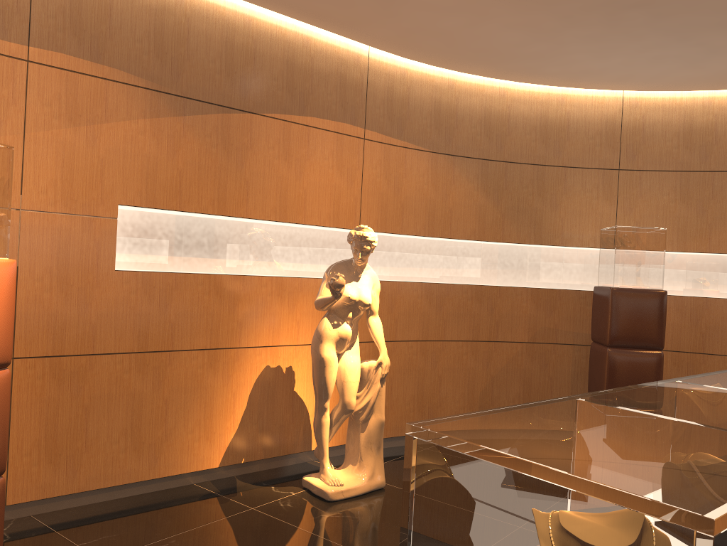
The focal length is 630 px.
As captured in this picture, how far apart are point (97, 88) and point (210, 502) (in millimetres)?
2650

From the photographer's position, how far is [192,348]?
4.23 meters

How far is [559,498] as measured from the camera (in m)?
1.04

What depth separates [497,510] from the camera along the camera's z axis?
3.70 feet

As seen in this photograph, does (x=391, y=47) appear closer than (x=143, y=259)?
No

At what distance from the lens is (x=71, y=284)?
3717 millimetres

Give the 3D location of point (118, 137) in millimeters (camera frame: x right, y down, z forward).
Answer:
(-1503, -829, 3858)

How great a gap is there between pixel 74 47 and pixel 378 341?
2.64 m

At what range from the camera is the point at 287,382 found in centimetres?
474

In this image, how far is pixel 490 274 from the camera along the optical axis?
5.81 m

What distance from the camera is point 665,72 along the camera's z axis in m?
5.26

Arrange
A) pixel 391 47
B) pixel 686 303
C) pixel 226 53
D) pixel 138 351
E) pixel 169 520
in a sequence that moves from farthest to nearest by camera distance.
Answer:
pixel 686 303
pixel 391 47
pixel 226 53
pixel 138 351
pixel 169 520

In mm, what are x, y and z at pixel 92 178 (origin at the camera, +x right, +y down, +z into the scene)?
(-1623, -568, 3772)

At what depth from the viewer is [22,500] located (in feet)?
11.8

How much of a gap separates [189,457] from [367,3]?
3.27 metres

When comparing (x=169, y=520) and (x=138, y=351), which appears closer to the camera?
(x=169, y=520)

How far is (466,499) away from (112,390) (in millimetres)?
3243

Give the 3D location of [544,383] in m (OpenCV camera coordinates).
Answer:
(1.70, 1.04, 5.92)

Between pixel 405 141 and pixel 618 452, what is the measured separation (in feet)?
14.7

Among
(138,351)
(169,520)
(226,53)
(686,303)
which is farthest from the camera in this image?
(686,303)

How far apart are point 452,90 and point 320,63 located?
138 cm

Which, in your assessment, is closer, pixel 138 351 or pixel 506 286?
pixel 138 351

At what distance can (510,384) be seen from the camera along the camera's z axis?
231 inches
